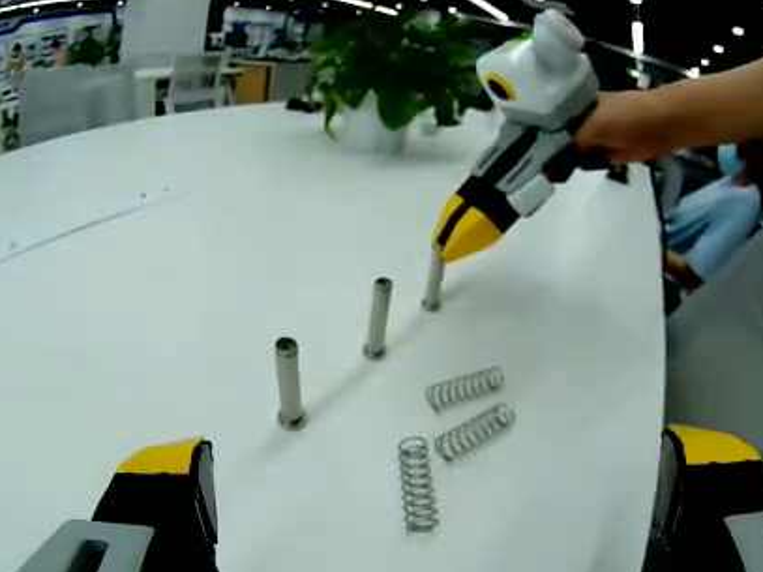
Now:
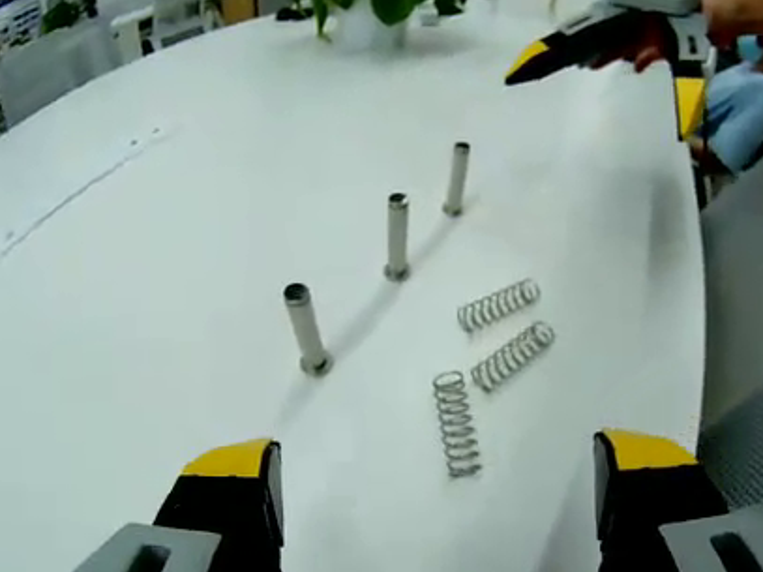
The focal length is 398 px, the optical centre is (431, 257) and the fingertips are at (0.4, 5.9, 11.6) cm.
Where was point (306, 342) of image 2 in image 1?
[287, 395]
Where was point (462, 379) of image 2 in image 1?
[425, 446]
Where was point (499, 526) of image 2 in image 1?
out of view
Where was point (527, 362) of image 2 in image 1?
[488, 438]
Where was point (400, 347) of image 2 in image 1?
[371, 415]
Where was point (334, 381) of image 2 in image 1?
[308, 437]
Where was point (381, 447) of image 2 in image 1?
[345, 497]
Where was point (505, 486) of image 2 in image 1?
[460, 544]
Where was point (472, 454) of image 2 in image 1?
[431, 512]
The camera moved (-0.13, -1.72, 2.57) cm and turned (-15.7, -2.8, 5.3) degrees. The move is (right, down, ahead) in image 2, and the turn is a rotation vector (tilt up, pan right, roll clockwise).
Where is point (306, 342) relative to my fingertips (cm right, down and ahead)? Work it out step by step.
Match in image 1: (287, 395)
Lens distortion: too large to triangulate
Estimated depth: about 17.9 cm
Right of the camera: about -5.9 cm
Down from the camera: about 4.0 cm
From the fingertips = (right, down, depth) - fingertips = (-5.9, 4.0, 17.9) - (0.4, 5.9, 11.6) = (-6.3, -1.9, 6.3) cm
Would closing now pinch that exact spot? no
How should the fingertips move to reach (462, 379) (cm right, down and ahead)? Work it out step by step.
Match in image 1: (425, 446)
Lens distortion: too large to triangulate
Estimated depth: about 20.3 cm
Right of the camera: about 1.6 cm
Down from the camera: about 6.5 cm
From the fingertips = (right, down, depth) - fingertips = (1.6, 6.5, 20.3) - (0.4, 5.9, 11.6) = (1.2, 0.6, 8.7) cm
Would closing now pinch that exact spot? no
